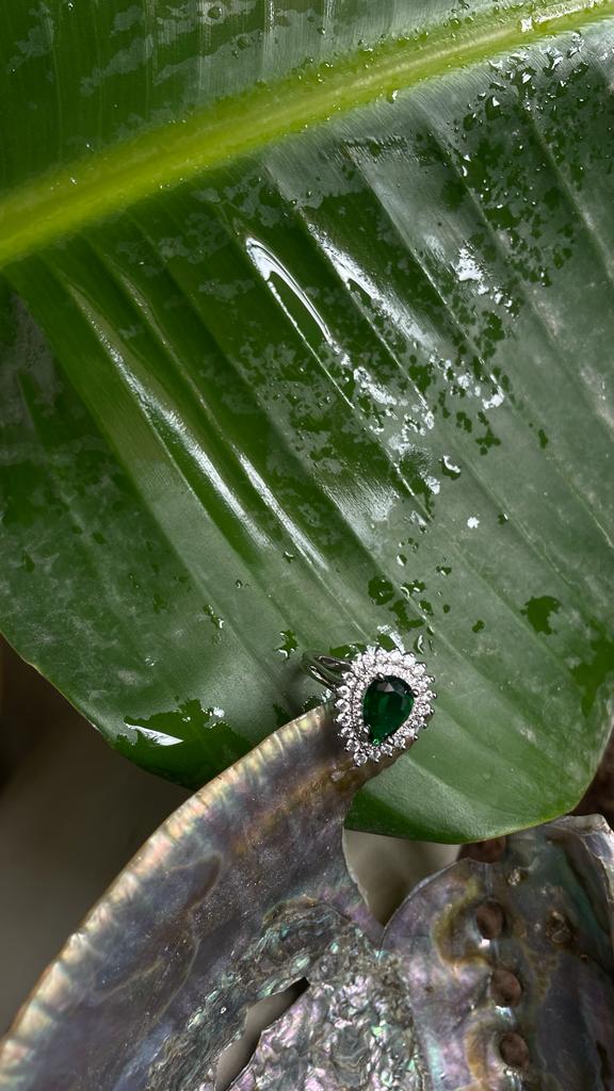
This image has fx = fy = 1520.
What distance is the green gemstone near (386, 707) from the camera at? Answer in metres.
about 0.209m
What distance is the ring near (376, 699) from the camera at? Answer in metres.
about 0.209m
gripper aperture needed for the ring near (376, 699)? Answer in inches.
about 0.8in
